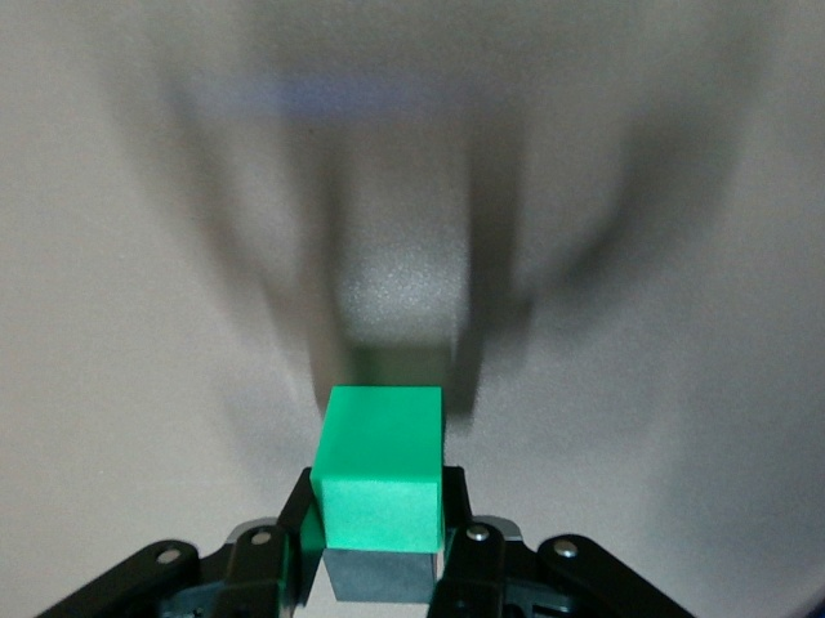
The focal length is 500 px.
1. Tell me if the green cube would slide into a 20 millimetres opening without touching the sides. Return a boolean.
False
